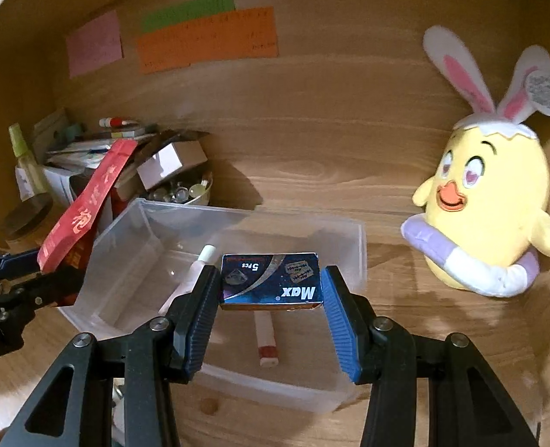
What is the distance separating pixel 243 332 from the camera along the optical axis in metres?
0.24

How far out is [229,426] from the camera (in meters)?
0.17

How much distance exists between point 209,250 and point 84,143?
25.3cm

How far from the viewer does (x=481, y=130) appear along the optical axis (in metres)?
0.18

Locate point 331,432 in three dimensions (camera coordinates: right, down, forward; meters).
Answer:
(0.044, 0.162, 0.156)

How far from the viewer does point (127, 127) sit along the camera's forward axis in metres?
0.35

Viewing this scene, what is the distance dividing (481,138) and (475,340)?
0.632 feet

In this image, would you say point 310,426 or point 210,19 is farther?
point 210,19

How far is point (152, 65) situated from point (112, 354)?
0.38 m

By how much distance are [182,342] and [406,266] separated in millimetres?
278

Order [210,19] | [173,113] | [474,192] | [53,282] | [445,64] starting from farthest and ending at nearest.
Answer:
[173,113]
[210,19]
[445,64]
[474,192]
[53,282]

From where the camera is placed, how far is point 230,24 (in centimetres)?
25.2

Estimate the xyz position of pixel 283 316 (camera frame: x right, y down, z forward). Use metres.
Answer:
(0.009, 0.090, 0.249)

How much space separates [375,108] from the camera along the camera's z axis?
0.919 feet

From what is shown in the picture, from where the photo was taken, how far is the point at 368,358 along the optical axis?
0.07m

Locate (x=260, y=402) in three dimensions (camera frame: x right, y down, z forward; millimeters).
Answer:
(-10, 144, 180)

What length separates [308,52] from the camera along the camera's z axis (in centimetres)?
25.8

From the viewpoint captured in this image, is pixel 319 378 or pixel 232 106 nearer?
pixel 319 378

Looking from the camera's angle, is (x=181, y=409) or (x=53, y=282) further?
(x=181, y=409)

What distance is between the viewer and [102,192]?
153 mm

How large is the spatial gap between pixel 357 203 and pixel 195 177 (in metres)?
0.23

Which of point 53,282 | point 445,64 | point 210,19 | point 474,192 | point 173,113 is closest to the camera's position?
point 53,282

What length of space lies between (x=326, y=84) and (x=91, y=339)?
316 mm
